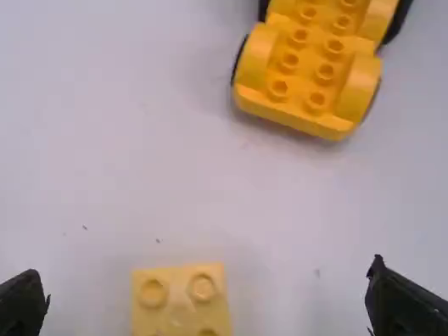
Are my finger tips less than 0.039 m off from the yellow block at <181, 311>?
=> yes
